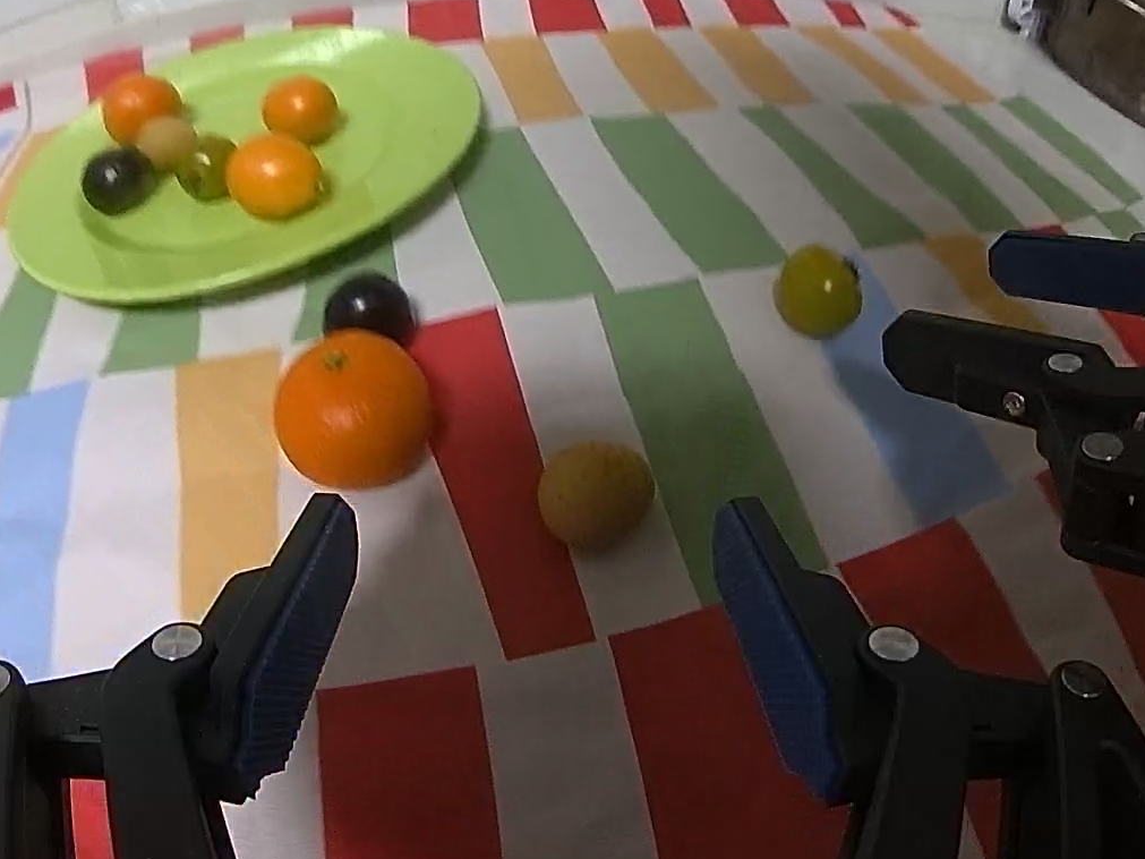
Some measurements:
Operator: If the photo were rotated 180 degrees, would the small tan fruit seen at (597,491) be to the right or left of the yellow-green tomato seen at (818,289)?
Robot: right
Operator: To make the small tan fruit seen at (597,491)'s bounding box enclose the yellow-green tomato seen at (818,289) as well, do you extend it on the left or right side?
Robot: right
